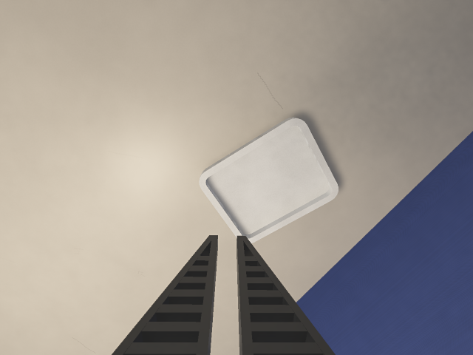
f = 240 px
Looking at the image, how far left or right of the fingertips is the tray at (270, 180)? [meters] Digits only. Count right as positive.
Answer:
0.041
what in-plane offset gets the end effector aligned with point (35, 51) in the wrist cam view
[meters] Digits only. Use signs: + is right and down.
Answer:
(-0.158, -0.104)
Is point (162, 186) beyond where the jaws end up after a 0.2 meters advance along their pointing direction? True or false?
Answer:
false
